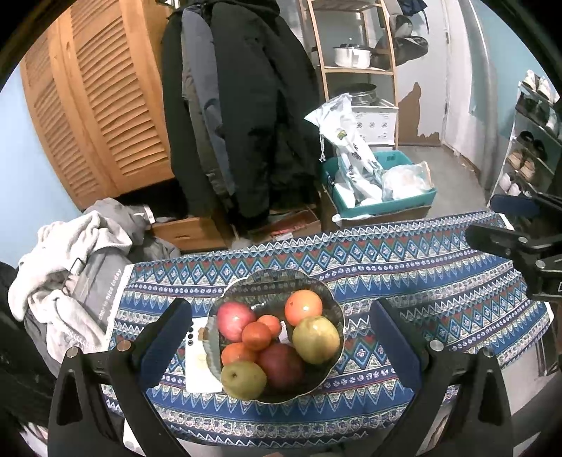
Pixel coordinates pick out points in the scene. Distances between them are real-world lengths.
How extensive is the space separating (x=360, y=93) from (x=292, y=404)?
1.003 meters

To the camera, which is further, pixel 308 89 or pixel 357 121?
pixel 357 121

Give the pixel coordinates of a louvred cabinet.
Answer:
(99, 105)

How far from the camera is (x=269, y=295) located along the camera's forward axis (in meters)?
0.422

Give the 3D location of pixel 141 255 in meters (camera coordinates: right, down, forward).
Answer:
(-0.570, 0.074, 0.756)

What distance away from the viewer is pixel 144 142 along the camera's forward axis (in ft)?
1.935

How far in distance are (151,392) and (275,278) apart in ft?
1.176

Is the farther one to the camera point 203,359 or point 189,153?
point 189,153

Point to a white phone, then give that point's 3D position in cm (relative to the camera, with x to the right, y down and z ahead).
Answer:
(197, 354), at (-15.7, 22.4, 34.7)

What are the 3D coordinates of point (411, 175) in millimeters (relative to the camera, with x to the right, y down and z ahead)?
(423, -198, 581)

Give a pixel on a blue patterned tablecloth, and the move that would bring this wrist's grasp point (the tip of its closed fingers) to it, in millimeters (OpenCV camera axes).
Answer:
(439, 281), offset (347, 60, 235)

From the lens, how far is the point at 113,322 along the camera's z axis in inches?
15.00

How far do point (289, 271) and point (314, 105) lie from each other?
0.501 meters

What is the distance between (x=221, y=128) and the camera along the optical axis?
0.502 metres

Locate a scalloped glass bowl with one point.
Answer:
[337, 309]

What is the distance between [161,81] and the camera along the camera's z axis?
438 mm

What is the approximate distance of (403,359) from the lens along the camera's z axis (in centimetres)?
6.8

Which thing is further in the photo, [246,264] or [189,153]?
[189,153]

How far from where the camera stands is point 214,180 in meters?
0.628

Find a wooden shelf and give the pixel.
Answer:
(354, 70)

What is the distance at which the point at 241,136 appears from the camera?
1.613ft

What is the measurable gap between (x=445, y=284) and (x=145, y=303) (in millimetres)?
685
